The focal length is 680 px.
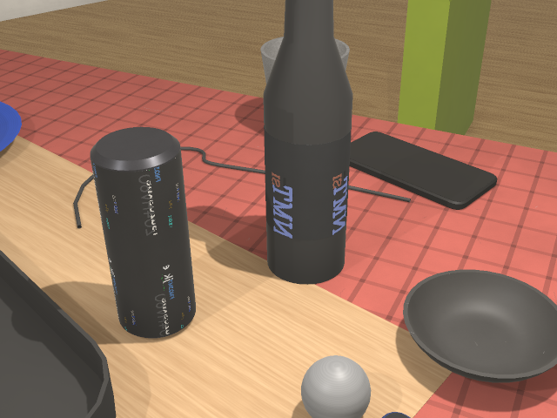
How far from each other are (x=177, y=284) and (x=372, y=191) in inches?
9.33

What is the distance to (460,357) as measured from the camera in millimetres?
434

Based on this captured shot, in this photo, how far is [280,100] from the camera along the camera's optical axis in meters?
0.437

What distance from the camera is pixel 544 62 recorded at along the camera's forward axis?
2.704 meters

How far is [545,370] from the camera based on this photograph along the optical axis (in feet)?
1.298

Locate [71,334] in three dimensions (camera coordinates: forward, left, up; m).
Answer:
(0.434, 0.131, -0.080)

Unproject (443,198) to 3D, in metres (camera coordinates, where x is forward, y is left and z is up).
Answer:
(0.593, -0.144, 0.009)

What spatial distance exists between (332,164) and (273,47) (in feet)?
0.894

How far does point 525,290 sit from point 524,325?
24 millimetres

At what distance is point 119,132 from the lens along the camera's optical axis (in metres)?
0.418

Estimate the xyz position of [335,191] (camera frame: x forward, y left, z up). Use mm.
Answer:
(470, -39, 12)

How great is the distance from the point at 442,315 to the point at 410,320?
38 mm

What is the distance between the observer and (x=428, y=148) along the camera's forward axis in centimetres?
69.1

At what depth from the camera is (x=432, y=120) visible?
1692 mm

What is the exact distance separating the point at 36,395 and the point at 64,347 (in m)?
0.042

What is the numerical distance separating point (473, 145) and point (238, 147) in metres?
0.240

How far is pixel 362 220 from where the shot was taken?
578 mm

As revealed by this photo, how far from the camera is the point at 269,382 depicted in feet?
1.387
